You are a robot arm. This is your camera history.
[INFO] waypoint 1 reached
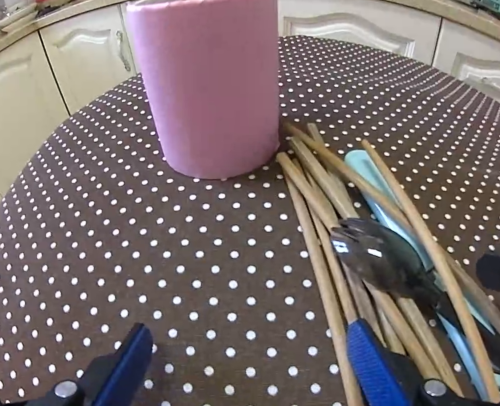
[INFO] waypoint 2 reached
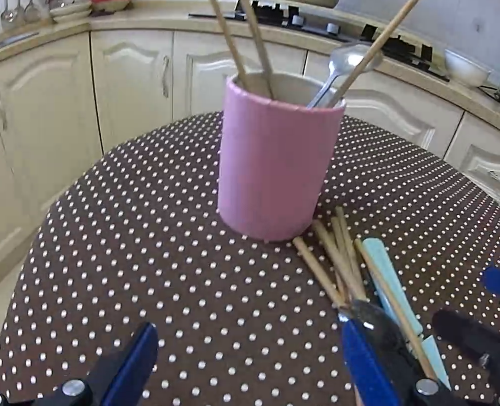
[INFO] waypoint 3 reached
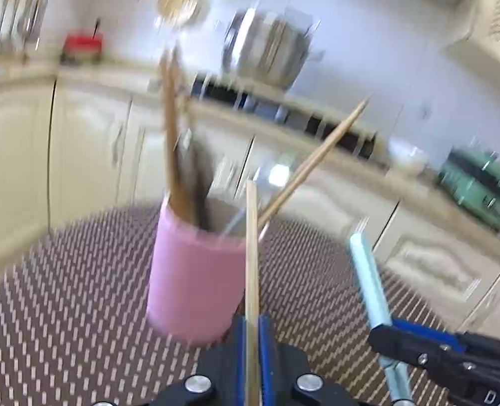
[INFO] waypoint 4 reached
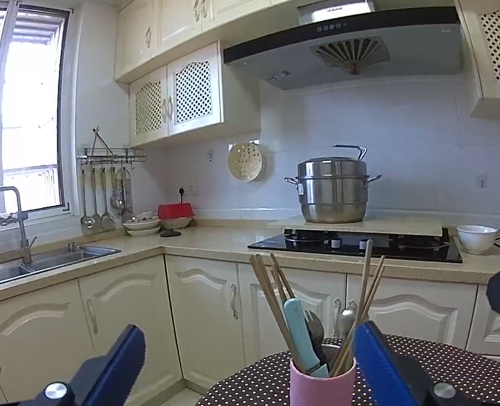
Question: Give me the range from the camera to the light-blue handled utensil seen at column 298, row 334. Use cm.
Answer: Estimated at 34.5 centimetres.

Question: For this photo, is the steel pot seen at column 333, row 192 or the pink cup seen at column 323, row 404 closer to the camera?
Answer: Looks like the pink cup.

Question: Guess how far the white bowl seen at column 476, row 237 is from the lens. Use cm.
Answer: About 78.8 centimetres from the camera.

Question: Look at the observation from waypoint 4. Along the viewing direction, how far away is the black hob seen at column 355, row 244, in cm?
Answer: The depth is 101.4 centimetres.

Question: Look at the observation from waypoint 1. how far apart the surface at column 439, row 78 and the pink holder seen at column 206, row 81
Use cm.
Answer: 32.8 centimetres or so.

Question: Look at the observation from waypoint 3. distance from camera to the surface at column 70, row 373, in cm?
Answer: That's 17.5 centimetres.

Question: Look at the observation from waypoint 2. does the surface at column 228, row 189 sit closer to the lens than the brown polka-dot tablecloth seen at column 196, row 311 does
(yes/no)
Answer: no

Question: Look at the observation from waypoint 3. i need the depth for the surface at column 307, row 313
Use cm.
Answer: Roughly 32.5 centimetres from the viewpoint.

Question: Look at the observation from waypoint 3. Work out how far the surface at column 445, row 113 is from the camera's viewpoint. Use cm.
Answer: Somewhere near 106.5 centimetres.

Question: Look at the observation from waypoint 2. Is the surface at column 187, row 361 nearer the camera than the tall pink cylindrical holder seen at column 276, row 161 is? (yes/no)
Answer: yes

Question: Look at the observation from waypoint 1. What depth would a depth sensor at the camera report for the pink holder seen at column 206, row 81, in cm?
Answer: 14.3 centimetres from the camera.

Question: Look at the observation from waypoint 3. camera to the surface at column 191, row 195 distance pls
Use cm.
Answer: I'd say 22.4 centimetres.

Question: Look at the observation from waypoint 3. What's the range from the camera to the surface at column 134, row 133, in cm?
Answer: Estimated at 89.1 centimetres.

